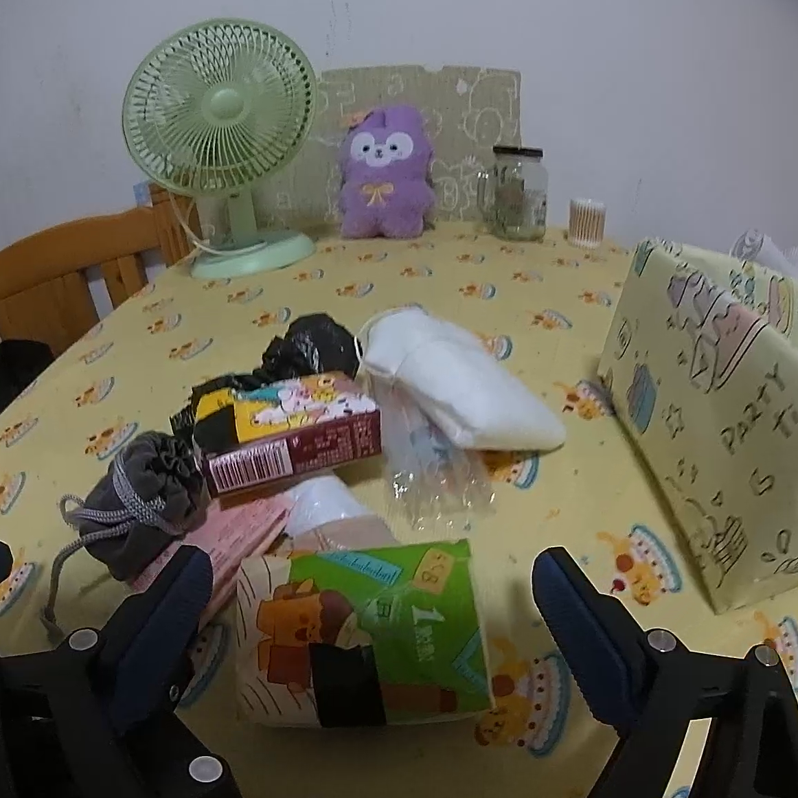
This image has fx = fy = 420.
Operator: Taking image rows numbered from the bottom, is the row of the white pouch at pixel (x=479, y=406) minus the row of the purple plush positive or negative?
Robot: Negative.
Operator: Reading the picture downward from its upper edge, which comes last, the white pouch or the green fan?
Robot: The white pouch.
Operator: If I pad the canvas so the green fan ends up centred, which side needs no padding, right or left?
Robot: Right.
Operator: In a swap of the purple plush and the green fan, is the purple plush's trip across the image toward the right or left?
Robot: Left.
